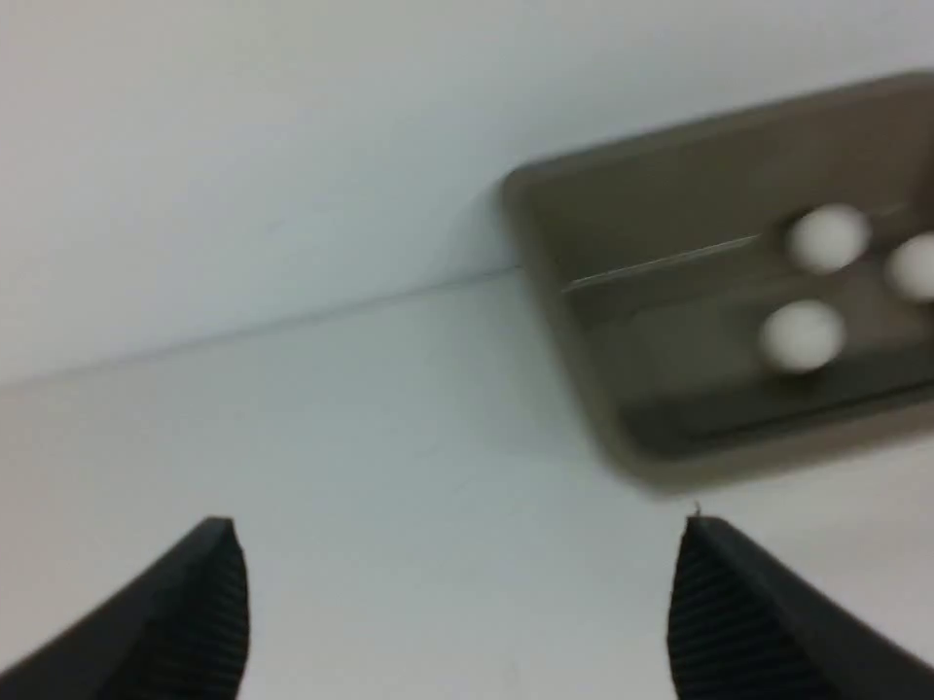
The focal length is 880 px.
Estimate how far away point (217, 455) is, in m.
0.549
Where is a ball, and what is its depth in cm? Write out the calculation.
Location: (802, 329)
Endpoints: (787, 306), (818, 367)
Size in pixels = √((818 − 787)² + (367 − 306)²) = 68 px
Physical size ≈ 4.0 cm
Distance = focal length × physical size ÷ size in pixels = 880 × 4.0 ÷ 68 = 51.8 cm
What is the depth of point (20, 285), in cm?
49.6
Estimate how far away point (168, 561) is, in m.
0.100
